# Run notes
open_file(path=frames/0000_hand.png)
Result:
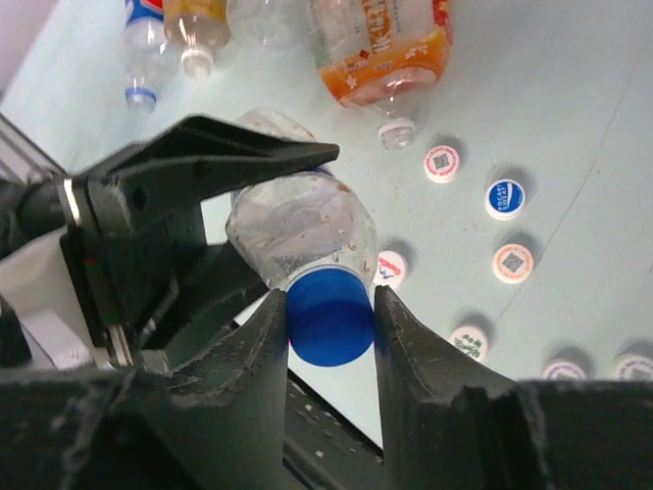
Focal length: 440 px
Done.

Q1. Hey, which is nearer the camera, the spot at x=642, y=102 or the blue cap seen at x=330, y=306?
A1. The blue cap seen at x=330, y=306

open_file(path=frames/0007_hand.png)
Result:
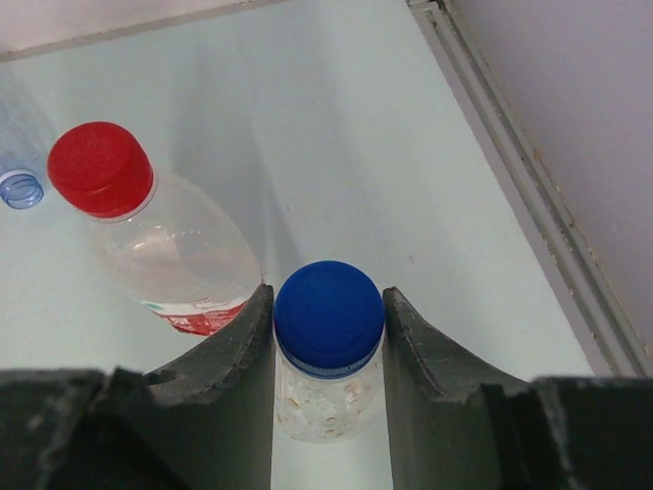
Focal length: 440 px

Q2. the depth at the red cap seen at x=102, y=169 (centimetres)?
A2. Roughly 14.7 cm

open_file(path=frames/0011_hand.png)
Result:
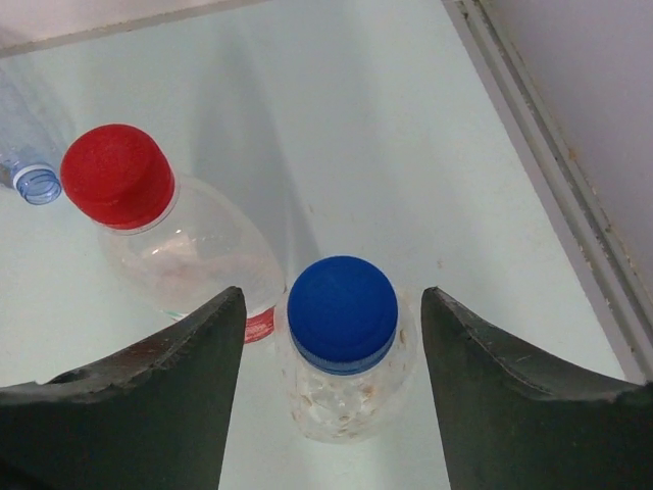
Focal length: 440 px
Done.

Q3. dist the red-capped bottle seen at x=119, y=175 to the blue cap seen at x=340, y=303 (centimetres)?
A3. Roughly 7.8 cm

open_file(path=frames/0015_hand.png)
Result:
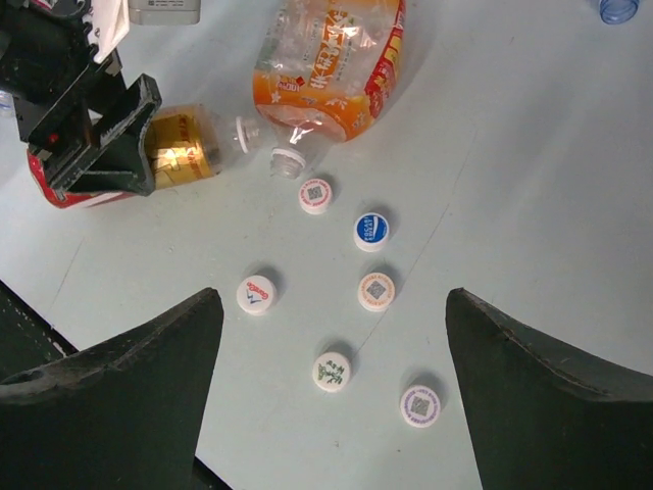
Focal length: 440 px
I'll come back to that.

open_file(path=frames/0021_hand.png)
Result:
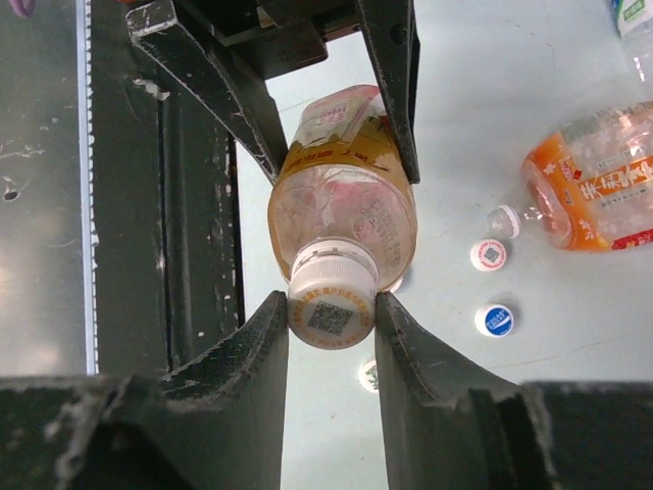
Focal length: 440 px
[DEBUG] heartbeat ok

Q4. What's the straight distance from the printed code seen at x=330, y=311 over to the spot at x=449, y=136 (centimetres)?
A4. Roughly 31.5 cm

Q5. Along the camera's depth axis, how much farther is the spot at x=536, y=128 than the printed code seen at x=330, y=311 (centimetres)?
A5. Roughly 27.2 cm

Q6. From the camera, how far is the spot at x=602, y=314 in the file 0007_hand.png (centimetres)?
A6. Roughly 37.9 cm

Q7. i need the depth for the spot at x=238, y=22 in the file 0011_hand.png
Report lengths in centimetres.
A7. Roughly 45.6 cm

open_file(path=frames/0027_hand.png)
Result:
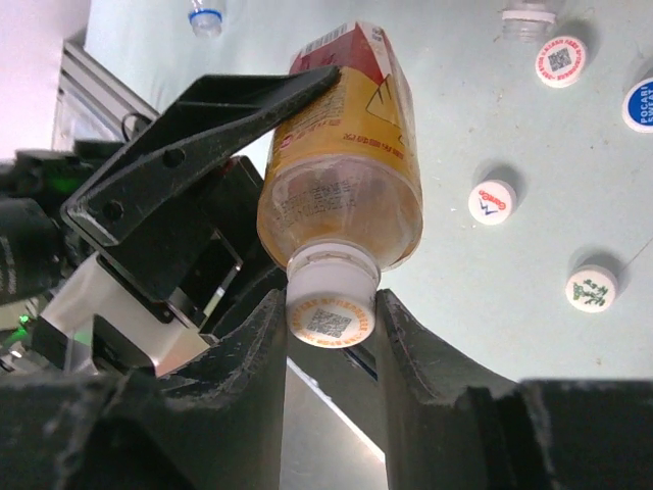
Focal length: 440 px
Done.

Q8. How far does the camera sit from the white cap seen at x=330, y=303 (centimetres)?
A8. Roughly 13.3 cm

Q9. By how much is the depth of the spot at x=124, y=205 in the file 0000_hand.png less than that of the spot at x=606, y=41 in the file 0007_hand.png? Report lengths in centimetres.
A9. 19.0 cm

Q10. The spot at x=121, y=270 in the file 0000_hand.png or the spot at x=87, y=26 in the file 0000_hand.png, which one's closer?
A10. The spot at x=121, y=270 in the file 0000_hand.png

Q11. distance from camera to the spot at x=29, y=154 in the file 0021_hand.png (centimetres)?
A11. Roughly 38.3 cm

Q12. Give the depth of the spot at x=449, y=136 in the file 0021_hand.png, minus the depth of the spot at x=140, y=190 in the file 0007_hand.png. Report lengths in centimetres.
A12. 24.9 cm

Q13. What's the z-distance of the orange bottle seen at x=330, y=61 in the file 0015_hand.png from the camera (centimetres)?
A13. Roughly 37.6 cm

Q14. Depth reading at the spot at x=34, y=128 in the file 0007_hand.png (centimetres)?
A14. Roughly 42.4 cm

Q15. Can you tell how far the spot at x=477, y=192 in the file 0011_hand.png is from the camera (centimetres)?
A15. Roughly 38.1 cm

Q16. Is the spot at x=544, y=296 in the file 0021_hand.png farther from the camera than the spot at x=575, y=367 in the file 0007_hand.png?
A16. Yes

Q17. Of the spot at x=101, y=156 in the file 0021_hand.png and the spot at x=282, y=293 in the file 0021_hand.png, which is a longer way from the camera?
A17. The spot at x=101, y=156 in the file 0021_hand.png

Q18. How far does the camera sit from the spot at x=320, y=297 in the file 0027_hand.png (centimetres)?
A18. Roughly 13.2 cm

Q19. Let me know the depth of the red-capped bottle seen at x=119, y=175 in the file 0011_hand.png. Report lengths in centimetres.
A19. Roughly 13.4 cm

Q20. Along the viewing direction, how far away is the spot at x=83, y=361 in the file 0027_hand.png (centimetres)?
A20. Roughly 16.6 cm

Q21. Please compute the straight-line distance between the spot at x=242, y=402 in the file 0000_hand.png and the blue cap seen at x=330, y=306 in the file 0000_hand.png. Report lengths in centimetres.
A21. Roughly 6.4 cm

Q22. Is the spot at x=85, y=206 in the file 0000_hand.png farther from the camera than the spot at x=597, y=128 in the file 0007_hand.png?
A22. No

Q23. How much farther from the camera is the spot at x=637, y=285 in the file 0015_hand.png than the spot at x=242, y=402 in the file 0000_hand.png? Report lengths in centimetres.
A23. 27.0 cm

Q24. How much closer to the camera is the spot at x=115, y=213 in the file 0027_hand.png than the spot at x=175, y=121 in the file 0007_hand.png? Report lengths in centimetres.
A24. 25.1 cm

